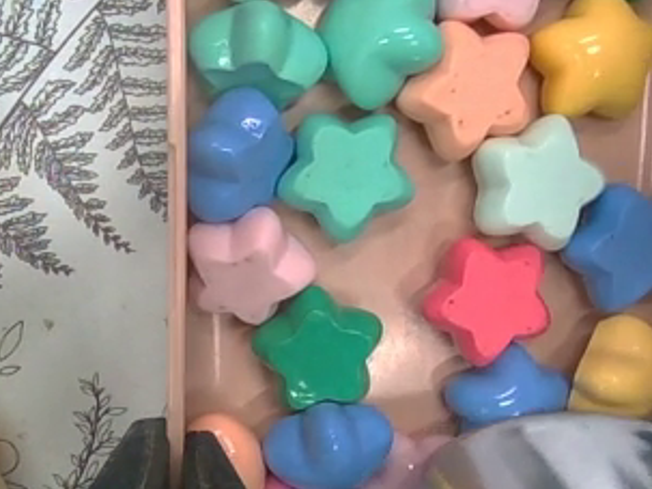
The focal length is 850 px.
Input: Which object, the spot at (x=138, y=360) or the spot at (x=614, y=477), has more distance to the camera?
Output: The spot at (x=138, y=360).
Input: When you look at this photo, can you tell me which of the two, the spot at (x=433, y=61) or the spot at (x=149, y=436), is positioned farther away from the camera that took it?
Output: The spot at (x=433, y=61).
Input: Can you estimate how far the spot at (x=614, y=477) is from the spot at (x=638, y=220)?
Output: 2.1 inches.
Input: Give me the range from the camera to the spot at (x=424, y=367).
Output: 6.6 inches.
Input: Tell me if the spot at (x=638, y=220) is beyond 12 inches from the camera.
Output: No.
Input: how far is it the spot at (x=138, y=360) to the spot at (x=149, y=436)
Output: 1.7 inches.
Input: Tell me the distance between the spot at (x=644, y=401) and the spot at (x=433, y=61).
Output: 2.9 inches.
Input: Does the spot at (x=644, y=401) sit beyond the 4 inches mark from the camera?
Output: Yes.
